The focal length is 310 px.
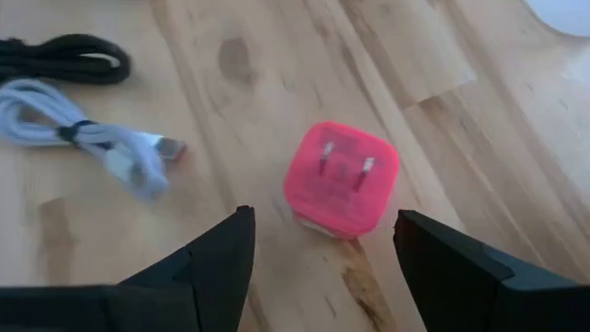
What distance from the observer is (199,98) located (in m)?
0.15

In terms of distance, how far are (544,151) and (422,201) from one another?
60mm

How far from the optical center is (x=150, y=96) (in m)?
0.16

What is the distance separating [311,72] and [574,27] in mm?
130

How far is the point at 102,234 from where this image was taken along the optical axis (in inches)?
5.44

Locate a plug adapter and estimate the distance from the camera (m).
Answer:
[341, 179], 0.115 m

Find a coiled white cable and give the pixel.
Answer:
[92, 135]

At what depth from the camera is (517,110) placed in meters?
0.14

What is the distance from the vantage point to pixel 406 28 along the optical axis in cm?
15.6

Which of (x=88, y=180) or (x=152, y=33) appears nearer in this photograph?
(x=88, y=180)

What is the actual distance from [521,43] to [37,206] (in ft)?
0.80

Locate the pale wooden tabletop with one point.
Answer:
(445, 126)

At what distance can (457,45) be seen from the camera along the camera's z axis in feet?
0.50

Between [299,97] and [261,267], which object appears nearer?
[261,267]

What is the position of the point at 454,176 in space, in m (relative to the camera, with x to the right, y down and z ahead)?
(0.069, 0.004, 0.134)

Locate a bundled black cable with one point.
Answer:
[60, 58]

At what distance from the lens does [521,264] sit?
0.06m

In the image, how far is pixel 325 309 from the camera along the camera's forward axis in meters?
0.12

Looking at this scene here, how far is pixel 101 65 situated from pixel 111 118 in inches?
1.01

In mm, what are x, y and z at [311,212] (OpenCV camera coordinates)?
(6, 17, 116)
